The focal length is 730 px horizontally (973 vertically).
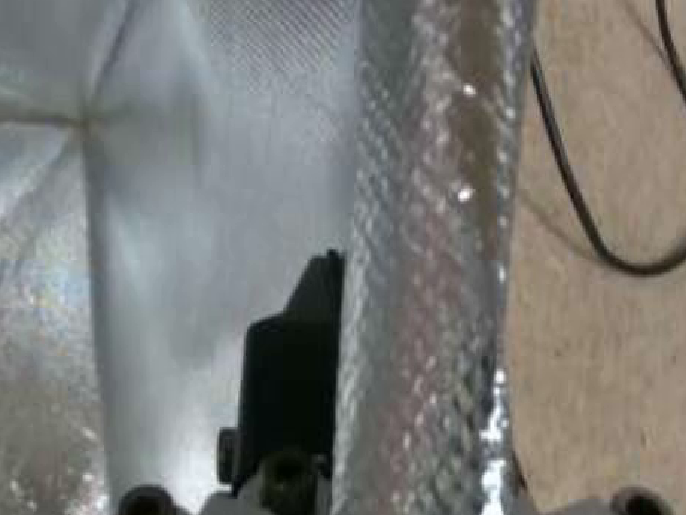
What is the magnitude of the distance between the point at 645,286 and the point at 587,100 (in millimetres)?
96

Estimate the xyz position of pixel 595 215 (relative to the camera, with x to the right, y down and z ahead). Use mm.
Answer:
(153, -19, 455)

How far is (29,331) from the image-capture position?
0.913 ft

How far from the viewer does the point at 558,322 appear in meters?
0.420

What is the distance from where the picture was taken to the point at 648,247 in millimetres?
474

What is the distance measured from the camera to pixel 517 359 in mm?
399

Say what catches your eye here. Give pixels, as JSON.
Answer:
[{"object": "bag", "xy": [439, 185]}]

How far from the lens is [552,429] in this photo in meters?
0.399

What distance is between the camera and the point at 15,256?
281mm

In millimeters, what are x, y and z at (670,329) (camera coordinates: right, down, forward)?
(204, 34, 467)

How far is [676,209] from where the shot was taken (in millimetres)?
499

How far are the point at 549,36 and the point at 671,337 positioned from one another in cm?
16.1

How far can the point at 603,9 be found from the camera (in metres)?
0.511
